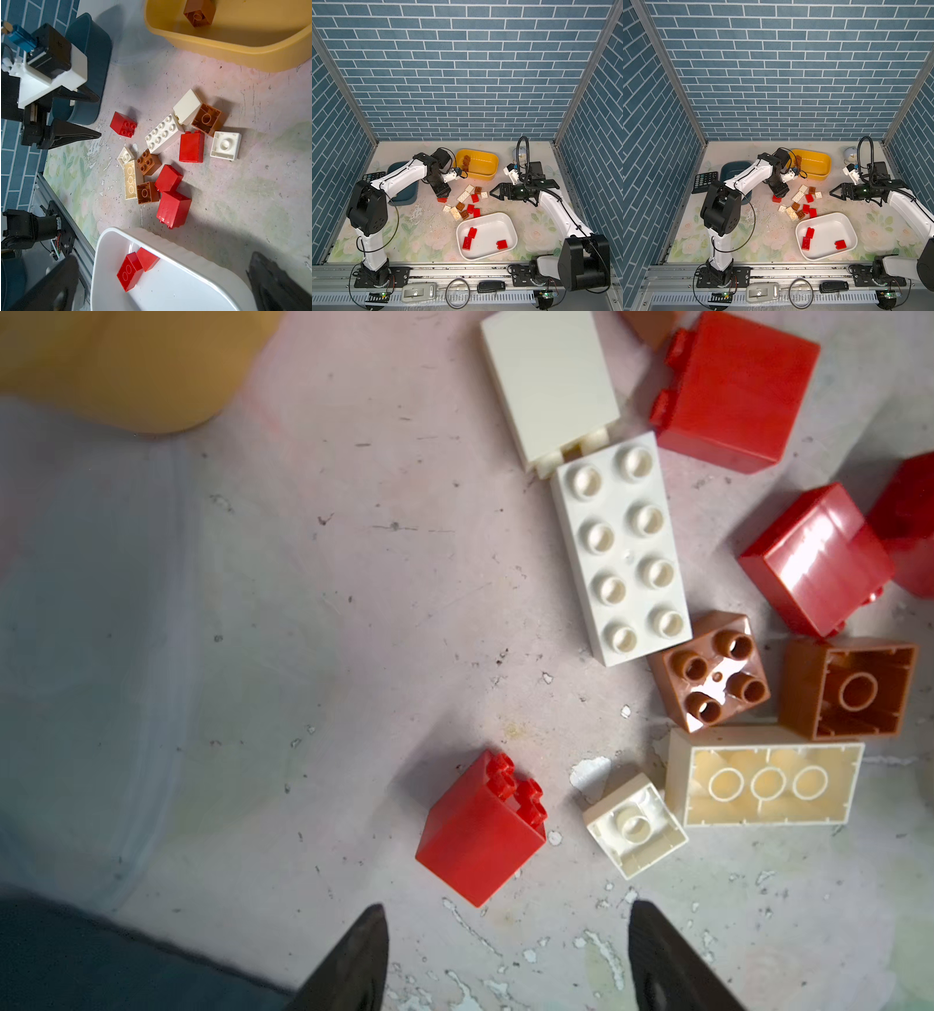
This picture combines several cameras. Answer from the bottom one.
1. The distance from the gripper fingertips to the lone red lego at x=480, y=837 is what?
approximately 1.9 inches
